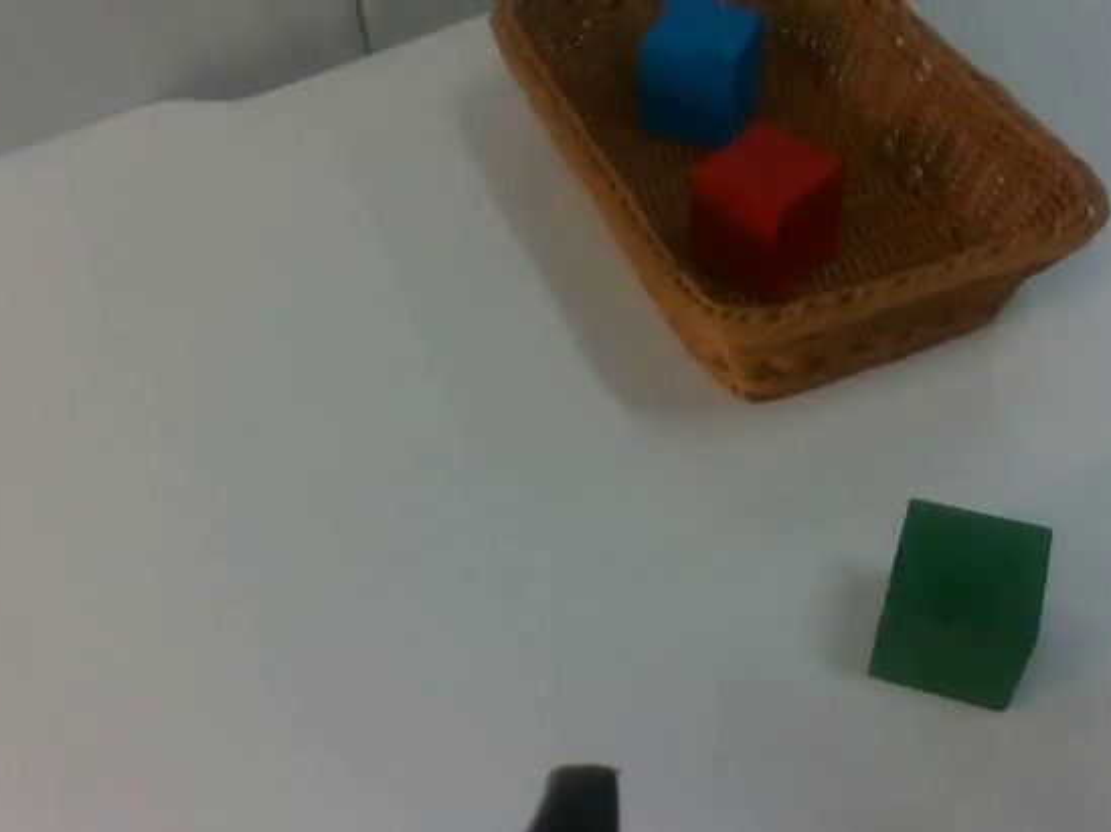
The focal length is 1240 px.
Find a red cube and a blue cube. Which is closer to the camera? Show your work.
Red cube: pixel (770, 193), depth ≈ 53.8 cm
Blue cube: pixel (701, 55), depth ≈ 61.0 cm
Compare the depths: 53.8 < 61.0
Closer: red cube
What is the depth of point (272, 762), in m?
0.444
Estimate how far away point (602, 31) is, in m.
0.673
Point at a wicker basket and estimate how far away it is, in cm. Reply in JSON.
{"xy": [968, 197], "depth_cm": 58.6}
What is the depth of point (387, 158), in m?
0.674
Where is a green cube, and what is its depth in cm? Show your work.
Position in the image: (968, 588)
Edges: (943, 695), (985, 514)
Size in pixels = √((985 - 943)² + (695 - 514)²) = 186 px
Real size ≈ 6.6 cm
Depth = focal length × real size / size in pixels = 1240 × 6.6 / 186 = 44.0 cm
